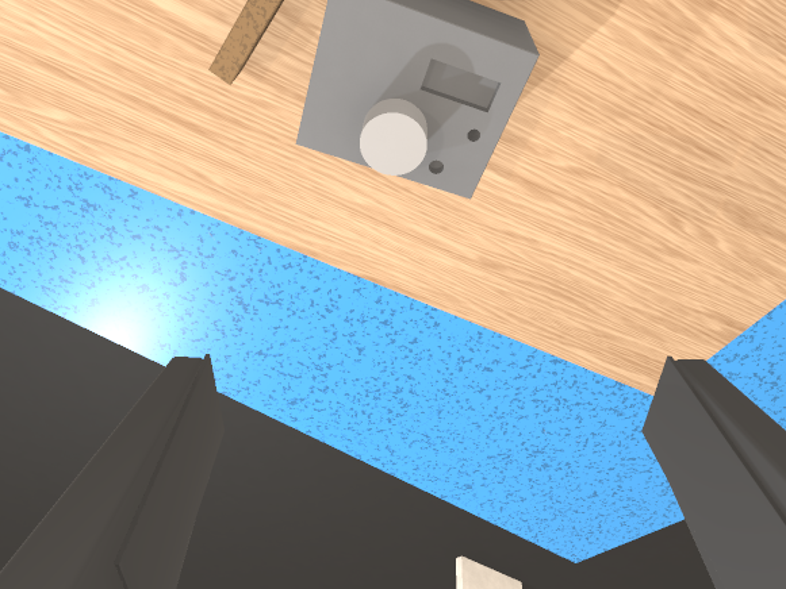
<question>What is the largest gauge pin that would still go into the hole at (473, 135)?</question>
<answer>7 millimeters</answer>
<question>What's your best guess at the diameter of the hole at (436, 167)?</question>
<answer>8 millimeters</answer>
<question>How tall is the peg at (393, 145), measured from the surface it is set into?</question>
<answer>18 millimeters</answer>
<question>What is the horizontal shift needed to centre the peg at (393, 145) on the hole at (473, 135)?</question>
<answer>42 millimeters</answer>
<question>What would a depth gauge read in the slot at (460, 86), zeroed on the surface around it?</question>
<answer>6 millimeters</answer>
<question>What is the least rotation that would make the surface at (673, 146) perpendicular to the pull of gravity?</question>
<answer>0°</answer>
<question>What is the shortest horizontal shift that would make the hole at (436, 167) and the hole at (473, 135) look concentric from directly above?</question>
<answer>27 millimeters</answer>
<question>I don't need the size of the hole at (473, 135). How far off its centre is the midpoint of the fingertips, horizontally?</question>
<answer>55 millimeters</answer>
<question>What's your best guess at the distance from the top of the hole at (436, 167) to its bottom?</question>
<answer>6 millimeters</answer>
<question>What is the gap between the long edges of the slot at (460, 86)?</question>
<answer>16 millimeters</answer>
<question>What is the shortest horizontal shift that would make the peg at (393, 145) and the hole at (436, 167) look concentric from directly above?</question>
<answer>31 millimeters</answer>
